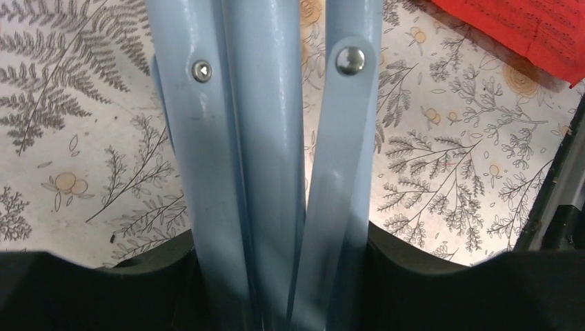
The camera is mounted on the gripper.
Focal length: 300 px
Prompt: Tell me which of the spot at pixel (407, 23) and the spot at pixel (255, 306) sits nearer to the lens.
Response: spot at pixel (255, 306)

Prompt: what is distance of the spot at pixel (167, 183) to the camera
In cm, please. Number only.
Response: 17.5

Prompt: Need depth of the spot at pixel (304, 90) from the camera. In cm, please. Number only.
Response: 20.8

